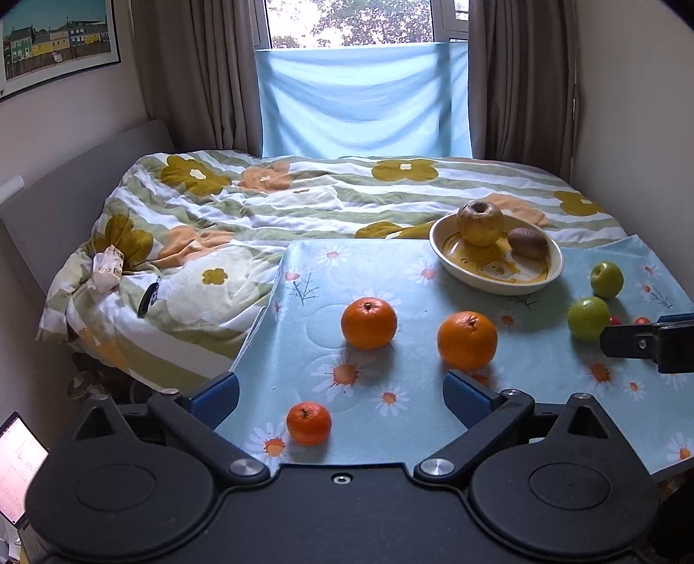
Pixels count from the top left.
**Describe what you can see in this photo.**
A dark gripper with blue pads reaches towards a table covered in a light blue daisy-print cloth, where several orange and green fruits and a bowl are set out. Behind the table is a bed with a striped, flowery cover, and beyond it a window with grey-brown curtains and a blue cloth hung across its lower part. A framed picture hangs on the left wall, and part of a lit screen shows at the lower left.

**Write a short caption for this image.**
A robot gripper faces a table of fruit in a bedroom.

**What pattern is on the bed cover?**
It has green and white stripes with large mustard-yellow and orange flowers.

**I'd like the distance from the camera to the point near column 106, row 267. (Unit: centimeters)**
77.7

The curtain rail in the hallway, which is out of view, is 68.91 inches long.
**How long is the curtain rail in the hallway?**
68.91 inches

